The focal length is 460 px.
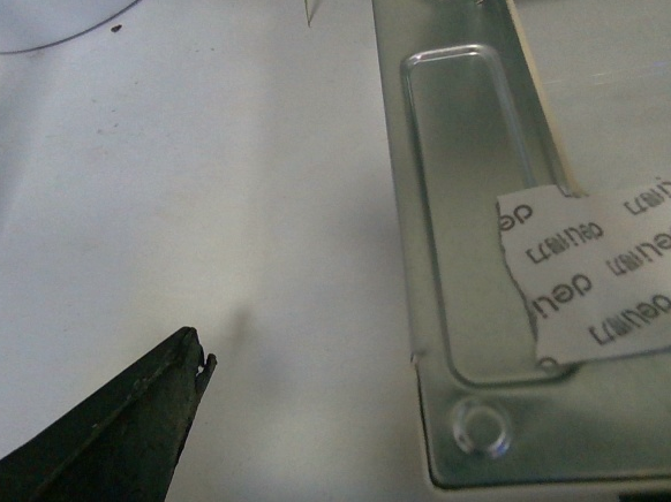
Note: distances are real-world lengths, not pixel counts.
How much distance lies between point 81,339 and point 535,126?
0.13m

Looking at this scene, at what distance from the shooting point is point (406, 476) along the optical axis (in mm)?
99

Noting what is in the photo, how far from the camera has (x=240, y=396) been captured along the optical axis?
0.11m

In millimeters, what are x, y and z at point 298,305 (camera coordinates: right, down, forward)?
(-10, 15, 124)

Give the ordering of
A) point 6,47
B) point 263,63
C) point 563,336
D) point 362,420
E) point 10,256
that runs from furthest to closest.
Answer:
point 6,47
point 263,63
point 10,256
point 362,420
point 563,336

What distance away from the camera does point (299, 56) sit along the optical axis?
0.18m

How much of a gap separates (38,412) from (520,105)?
0.14m

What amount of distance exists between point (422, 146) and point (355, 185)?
0.05 m

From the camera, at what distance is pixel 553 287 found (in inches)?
2.72

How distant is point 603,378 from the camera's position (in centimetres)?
6.2

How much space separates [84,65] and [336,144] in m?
0.13

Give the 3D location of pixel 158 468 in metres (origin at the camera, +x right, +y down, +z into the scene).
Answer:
(-0.032, 0.039, 0.082)

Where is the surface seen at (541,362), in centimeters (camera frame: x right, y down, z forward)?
(2.9, 1.6, 6.4)

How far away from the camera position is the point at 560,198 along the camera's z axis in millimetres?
77

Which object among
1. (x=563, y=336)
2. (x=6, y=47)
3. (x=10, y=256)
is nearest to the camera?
(x=563, y=336)

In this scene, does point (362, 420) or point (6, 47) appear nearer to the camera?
point (362, 420)

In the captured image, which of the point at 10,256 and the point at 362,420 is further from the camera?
the point at 10,256

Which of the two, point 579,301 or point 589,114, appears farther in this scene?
point 589,114

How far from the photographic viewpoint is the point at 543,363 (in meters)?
0.06

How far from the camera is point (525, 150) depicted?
0.278ft

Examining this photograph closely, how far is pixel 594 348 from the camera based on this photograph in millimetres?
64

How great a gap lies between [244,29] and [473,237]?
160mm

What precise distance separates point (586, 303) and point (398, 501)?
6.0 centimetres
